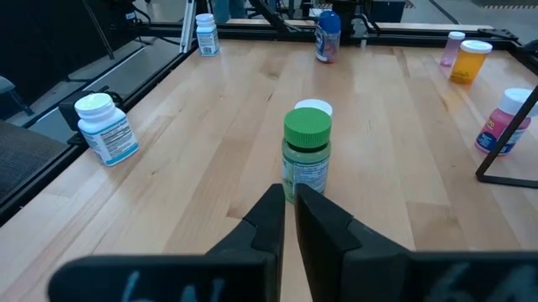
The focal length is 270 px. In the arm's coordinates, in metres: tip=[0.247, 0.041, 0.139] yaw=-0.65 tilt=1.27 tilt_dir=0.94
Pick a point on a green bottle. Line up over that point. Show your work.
Green bottle: pixel (307, 159)
Where the gripper would land: below the picture
Offset right in the picture ≈ 0.022 m
Offset up in the picture ≈ 0.117 m
Picture right, in the arm's axes = (cos(yaw), sin(yaw)) = (cos(-0.65), sin(-0.65)) = (0.796, -0.605)
Picture up, in the arm's axes = (-sin(yaw), cos(yaw)) = (0.605, 0.796)
Move = offset right × picture right + offset up × picture up = 0.022 × (0.796, -0.605) + 0.117 × (0.605, 0.796) = (0.088, 0.080) m
Goal = tip + move = (0.247, 0.041) + (0.088, 0.080) = (0.335, 0.121) m
Distance to move = √(0.088² + 0.080²) = 0.119 m
Already lined up (within 0.02 m)? 0.119 ≥ 0.02, so no
